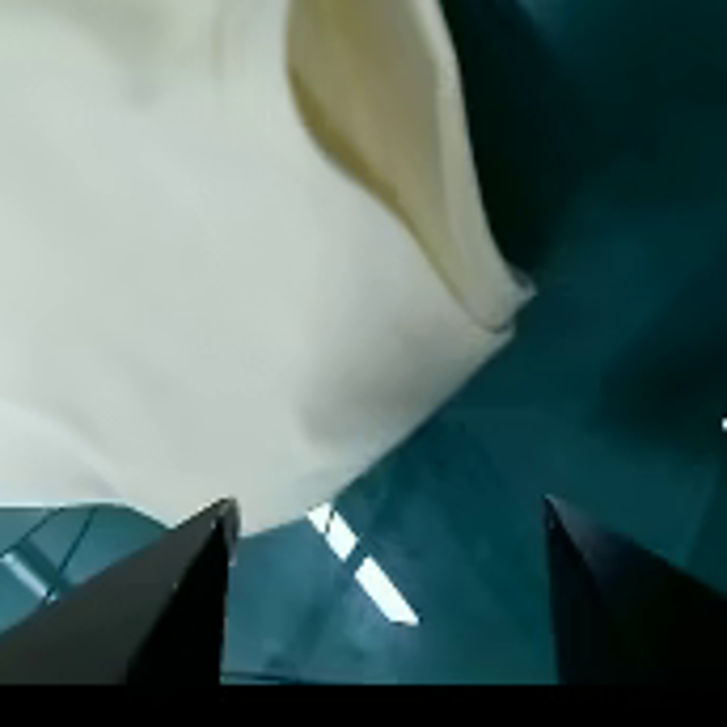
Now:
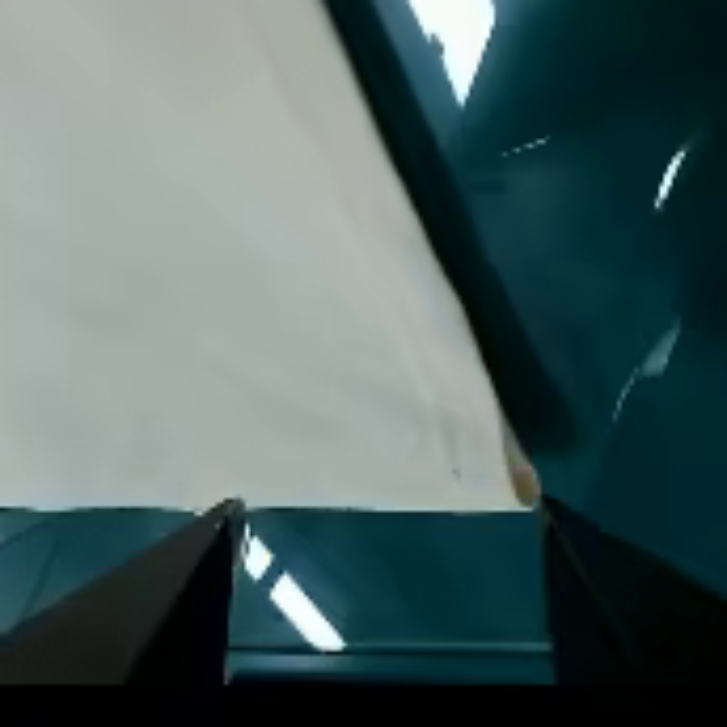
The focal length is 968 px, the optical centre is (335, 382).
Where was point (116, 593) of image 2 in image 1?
on the gripper
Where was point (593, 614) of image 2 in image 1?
on the gripper
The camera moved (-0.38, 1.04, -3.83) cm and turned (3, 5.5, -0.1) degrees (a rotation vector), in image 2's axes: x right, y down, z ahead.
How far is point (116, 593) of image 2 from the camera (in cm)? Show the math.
Match in image 1: it moves with the camera, so can't triangulate
Estimated depth ≈ 12.8 cm
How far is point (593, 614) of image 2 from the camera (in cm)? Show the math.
Match in image 1: it moves with the camera, so can't triangulate
Estimated depth ≈ 13.2 cm
